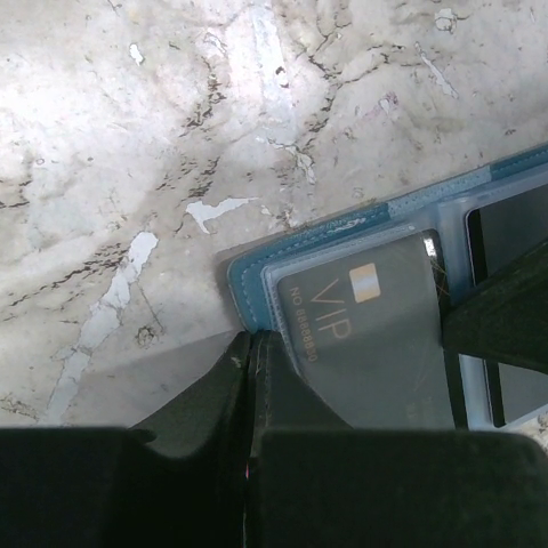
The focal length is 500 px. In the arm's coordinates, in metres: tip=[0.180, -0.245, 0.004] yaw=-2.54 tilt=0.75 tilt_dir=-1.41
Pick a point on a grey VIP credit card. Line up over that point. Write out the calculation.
Grey VIP credit card: at (363, 301)
Spot straight below the gripper: (250, 337)
Gap right in the image ≈ 0.035 m
Gap up in the image ≈ 0.010 m
Image right, in the arm's axes = (cos(yaw), sin(yaw)) = (cos(-2.54), sin(-2.54)) = (-0.824, -0.566)
Image up, in the arm's axes = (-sin(yaw), cos(yaw)) = (0.566, -0.824)
Move = gap right × image right + gap up × image up = 0.035 × (-0.824, -0.566) + 0.010 × (0.566, -0.824) = (-0.023, -0.028) m
Goal = tip + move = (0.180, -0.245) + (-0.023, -0.028) = (0.157, -0.273) m
Distance to move = √((-0.023)² + (-0.028)²) = 0.036 m
Lined up before moving (within 0.02 m)? 0.036 ≥ 0.02, so no
